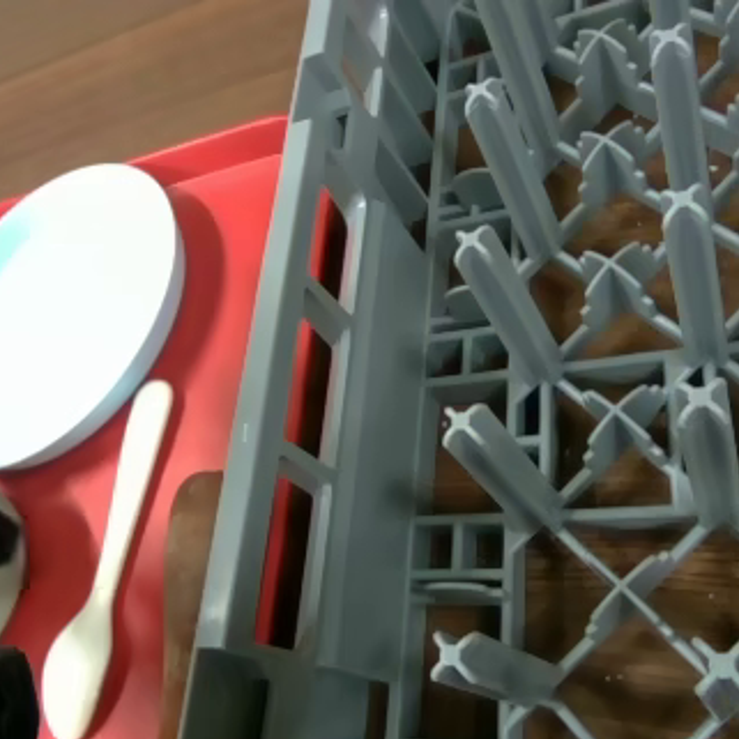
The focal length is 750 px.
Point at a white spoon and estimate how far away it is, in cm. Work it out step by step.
Location: (79, 657)
Edges: (55, 736), (160, 380)
Span in the image = sqrt((160 - 55)**2 + (736 - 380)**2) = 371 px
Physical span ~ 15.6 cm
Depth = focal length * physical span / span in the image = 750 * 15.6 / 371 = 31.5 cm
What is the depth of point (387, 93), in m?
0.291
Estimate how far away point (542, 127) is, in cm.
29.2
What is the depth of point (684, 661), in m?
0.219
